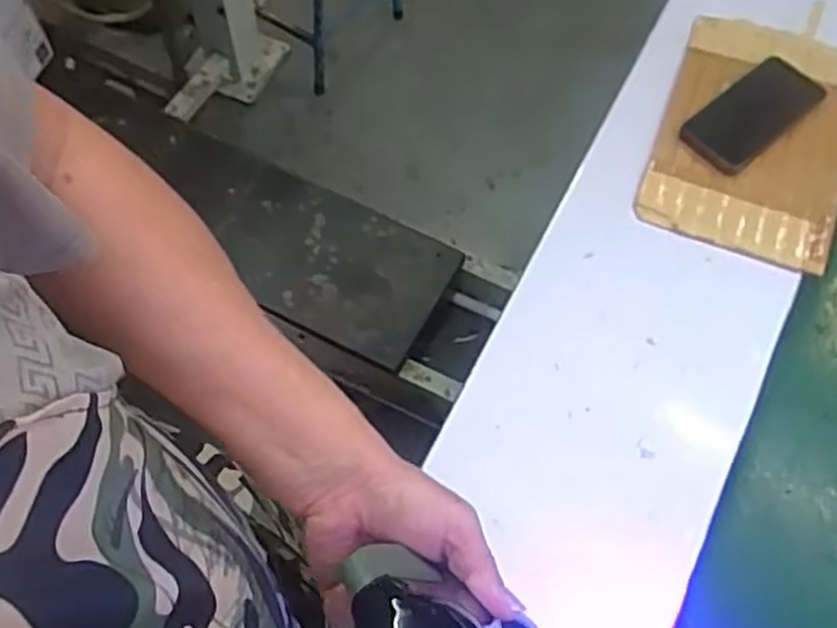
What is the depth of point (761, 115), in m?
0.814
